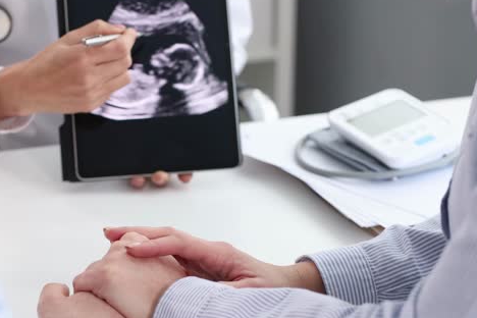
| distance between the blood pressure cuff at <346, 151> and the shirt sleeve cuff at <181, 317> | 0.43 m |
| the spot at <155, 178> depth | 1.56 m |
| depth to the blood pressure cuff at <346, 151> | 1.59 m |
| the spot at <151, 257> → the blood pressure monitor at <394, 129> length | 0.40 m |
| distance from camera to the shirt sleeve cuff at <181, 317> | 1.23 m |
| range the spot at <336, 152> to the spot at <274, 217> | 0.14 m |
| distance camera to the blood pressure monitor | 1.59 m |
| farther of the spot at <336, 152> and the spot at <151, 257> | The spot at <336, 152> |
